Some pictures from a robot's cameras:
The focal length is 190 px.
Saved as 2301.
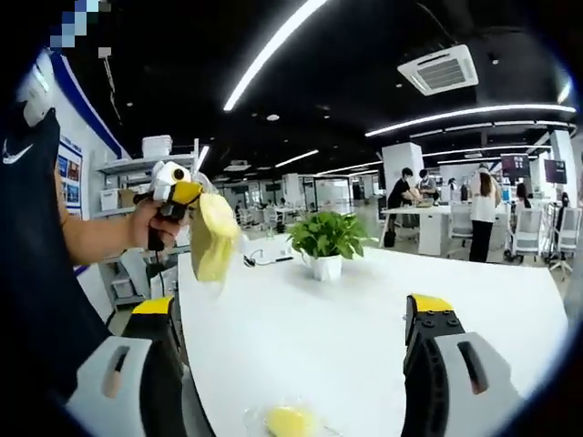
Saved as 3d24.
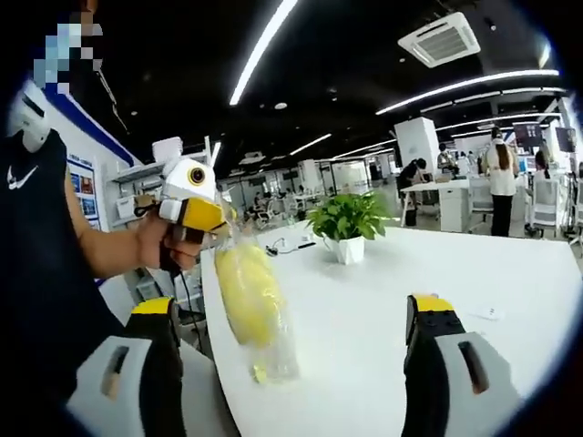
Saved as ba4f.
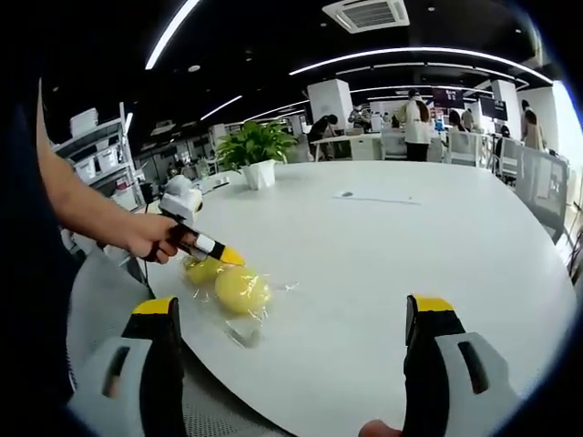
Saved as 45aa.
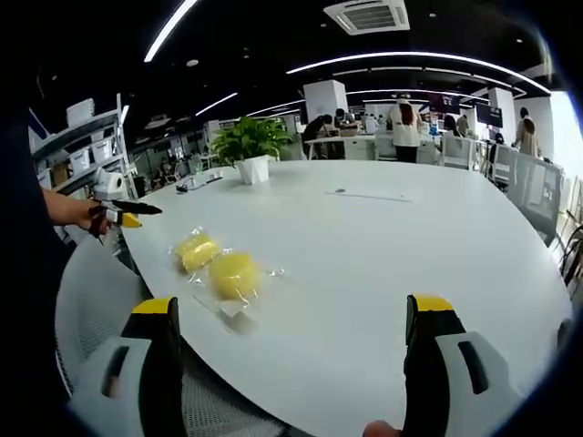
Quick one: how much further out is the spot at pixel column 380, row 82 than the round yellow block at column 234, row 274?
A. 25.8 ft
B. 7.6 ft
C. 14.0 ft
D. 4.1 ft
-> C.
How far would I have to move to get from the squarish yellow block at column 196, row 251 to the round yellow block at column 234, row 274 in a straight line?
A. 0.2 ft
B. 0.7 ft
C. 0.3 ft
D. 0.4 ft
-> D.
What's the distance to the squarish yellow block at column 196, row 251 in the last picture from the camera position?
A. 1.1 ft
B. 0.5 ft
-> A.
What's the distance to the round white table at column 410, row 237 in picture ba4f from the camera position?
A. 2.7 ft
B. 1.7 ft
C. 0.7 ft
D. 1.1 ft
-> D.
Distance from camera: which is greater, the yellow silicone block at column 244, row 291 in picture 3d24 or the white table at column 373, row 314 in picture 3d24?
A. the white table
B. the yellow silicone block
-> A.
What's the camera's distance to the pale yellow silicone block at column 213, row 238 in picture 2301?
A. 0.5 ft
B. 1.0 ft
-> A.
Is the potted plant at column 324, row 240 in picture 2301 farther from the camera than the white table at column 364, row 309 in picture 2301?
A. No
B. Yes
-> B.
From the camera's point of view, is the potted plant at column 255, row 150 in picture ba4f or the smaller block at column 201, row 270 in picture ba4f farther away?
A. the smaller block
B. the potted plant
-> B.
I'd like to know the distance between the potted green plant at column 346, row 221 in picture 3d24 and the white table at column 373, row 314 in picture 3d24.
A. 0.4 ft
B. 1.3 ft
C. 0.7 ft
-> B.
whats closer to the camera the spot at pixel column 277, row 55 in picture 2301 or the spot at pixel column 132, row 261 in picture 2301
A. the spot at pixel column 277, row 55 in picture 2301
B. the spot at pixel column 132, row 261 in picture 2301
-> B.
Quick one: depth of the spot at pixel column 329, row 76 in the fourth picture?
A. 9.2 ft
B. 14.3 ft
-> B.
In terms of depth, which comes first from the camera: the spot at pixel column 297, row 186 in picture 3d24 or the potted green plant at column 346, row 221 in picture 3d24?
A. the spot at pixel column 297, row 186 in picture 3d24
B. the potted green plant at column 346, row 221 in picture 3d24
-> B.
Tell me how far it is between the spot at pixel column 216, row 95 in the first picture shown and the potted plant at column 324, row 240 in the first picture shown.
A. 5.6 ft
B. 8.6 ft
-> B.
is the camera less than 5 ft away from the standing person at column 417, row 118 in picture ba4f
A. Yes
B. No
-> B.
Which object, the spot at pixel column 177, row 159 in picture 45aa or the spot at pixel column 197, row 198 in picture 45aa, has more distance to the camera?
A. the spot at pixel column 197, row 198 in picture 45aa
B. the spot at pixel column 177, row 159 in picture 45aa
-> B.
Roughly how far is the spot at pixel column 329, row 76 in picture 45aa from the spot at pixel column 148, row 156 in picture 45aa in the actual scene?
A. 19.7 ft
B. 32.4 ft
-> A.
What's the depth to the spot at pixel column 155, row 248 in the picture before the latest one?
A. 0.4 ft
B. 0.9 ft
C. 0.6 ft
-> B.
